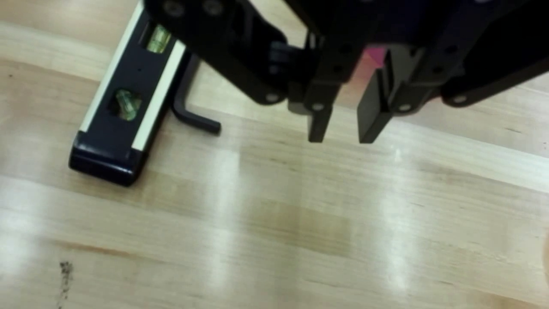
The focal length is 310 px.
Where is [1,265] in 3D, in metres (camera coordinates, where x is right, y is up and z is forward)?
(-0.179, -0.071, 0.205)

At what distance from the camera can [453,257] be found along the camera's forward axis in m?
0.231

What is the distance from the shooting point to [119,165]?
215 mm

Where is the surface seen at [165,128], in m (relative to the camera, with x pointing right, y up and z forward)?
(-0.082, 0.020, 0.234)

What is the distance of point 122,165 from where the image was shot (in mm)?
215

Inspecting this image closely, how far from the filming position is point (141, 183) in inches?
8.82

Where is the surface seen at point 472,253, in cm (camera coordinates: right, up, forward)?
(14.5, -7.2, 23.3)

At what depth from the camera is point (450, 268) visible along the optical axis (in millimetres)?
229

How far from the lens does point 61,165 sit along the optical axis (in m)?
0.222

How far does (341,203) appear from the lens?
0.233 metres

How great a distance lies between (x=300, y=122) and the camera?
24.2cm

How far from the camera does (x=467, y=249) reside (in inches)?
9.17
